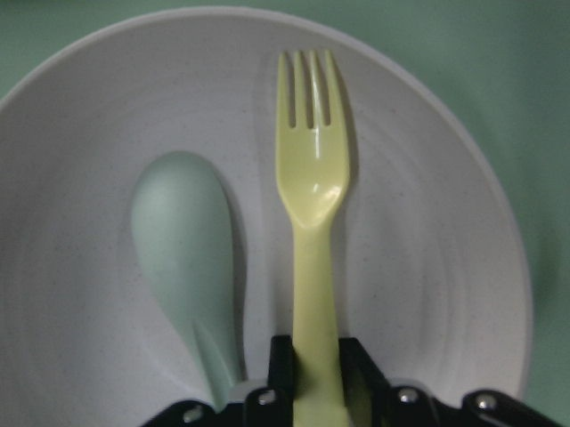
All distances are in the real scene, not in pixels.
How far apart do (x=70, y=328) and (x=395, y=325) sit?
12.0cm

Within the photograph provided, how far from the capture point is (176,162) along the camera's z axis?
14.6cm

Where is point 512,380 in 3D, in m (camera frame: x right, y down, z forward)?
(0.069, 0.051, 0.126)

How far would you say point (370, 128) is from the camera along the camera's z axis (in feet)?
0.455

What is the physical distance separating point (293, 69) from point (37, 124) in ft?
0.281

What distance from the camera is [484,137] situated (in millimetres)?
145

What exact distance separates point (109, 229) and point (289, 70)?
0.086 meters

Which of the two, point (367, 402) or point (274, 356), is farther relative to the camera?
point (274, 356)

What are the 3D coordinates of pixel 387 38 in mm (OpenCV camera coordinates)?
(36, -62, 146)

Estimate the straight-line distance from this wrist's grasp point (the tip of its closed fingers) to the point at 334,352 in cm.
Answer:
2.1

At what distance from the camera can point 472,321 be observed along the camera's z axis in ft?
0.447

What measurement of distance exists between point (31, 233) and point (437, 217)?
143mm

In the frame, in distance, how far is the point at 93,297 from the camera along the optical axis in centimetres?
15.5

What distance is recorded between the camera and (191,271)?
14.0cm

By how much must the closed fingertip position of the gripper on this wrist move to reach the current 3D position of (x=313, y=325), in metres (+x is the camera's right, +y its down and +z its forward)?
(-0.003, -0.020, -0.019)

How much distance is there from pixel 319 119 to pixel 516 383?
0.103m

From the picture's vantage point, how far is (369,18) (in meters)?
0.146

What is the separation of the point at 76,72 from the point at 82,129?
0.064 ft

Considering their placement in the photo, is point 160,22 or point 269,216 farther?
point 269,216

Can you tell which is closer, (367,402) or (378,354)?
(367,402)

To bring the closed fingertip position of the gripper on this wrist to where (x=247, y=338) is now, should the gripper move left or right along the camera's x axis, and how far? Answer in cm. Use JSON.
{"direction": "left", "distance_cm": 2.7}

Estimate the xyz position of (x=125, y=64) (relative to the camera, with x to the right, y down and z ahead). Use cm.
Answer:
(-5.2, -4.9, 13.3)

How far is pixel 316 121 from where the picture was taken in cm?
14.0

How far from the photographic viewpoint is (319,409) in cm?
13.9
